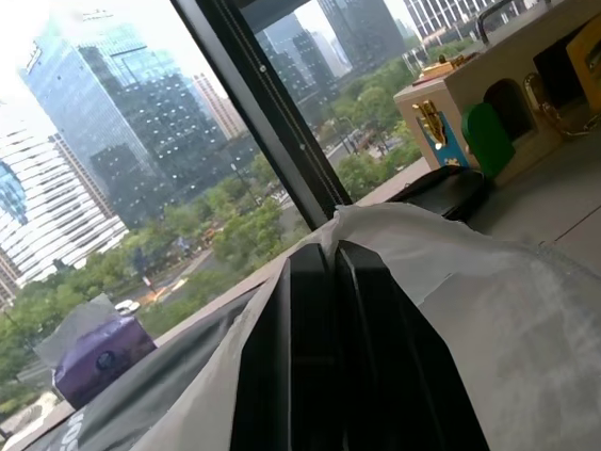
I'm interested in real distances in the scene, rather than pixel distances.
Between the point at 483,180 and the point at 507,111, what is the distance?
82mm

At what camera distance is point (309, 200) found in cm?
97.7

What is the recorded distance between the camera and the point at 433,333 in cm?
6.9

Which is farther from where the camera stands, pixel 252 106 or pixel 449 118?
pixel 252 106

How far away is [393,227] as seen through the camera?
0.411 feet

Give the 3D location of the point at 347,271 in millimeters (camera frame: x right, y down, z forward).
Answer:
(9, 9, 81)

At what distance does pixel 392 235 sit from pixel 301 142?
2.489ft

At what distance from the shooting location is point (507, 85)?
0.447 m

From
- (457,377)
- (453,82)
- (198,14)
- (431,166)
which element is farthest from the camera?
(198,14)

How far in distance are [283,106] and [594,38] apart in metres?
0.533

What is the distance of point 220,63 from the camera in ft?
2.813

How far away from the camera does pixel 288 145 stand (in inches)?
34.00

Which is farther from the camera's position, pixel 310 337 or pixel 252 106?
pixel 252 106

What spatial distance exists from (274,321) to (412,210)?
0.071m

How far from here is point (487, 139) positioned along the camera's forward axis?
436 mm

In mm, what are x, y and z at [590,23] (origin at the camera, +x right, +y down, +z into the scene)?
(307, -214, 448)

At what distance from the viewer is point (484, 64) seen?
0.435 metres

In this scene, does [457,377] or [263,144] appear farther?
[263,144]

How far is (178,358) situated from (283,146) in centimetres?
49.7

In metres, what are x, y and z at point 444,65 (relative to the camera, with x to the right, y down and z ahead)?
(0.162, -0.180, 0.473)

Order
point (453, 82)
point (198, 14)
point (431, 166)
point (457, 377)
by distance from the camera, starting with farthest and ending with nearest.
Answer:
point (198, 14), point (431, 166), point (453, 82), point (457, 377)

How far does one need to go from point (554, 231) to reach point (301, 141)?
592 mm

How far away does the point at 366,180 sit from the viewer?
99.0cm
